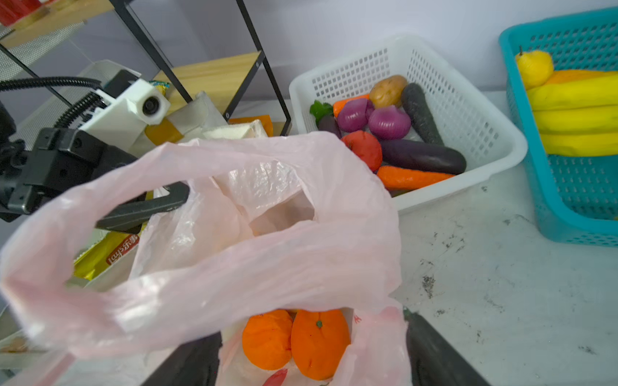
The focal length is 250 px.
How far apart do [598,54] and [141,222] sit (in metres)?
0.678

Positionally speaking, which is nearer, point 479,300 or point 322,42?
point 479,300

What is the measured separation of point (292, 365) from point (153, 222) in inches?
9.07

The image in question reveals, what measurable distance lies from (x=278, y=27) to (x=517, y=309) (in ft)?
2.087

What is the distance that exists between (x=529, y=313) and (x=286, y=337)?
0.285 m

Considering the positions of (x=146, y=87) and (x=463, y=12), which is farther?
(x=463, y=12)

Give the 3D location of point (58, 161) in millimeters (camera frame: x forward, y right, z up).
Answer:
(186, -190, 23)

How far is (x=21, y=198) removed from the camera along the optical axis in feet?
0.564

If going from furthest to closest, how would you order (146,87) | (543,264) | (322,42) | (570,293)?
(322,42) → (543,264) → (570,293) → (146,87)

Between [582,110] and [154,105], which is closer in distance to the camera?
[154,105]

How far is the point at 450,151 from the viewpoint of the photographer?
0.371 metres

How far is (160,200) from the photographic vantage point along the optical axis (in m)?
0.208

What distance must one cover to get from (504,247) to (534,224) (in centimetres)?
5.2

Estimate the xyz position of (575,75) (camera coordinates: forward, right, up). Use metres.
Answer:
(0.375, 0.412, 0.170)

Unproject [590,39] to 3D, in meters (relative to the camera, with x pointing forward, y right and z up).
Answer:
(0.378, 0.441, 0.224)

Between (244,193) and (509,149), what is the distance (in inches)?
12.55

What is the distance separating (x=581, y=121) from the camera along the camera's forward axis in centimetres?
31.4

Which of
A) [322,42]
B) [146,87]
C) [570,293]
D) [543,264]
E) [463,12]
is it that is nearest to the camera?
[146,87]

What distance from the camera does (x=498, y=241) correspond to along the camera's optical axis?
1.105ft

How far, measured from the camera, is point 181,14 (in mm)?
612

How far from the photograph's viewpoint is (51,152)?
0.184 meters

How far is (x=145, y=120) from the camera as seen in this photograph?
24.3cm

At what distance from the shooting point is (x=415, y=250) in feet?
1.188
